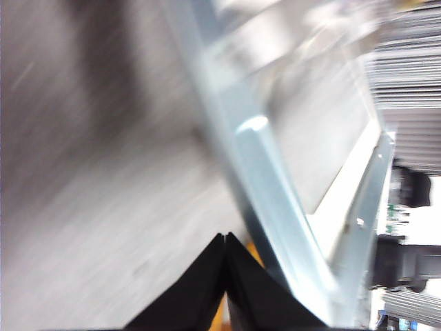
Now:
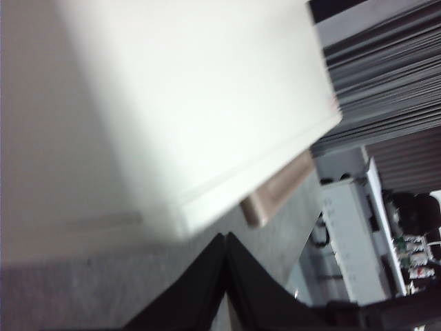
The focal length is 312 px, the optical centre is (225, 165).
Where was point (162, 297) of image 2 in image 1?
on the gripper
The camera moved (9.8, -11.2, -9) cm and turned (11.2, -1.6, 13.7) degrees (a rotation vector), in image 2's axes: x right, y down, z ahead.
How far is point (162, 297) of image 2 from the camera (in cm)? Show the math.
In image 1: it moves with the camera, so can't triangulate
Depth ≈ 7.9 cm
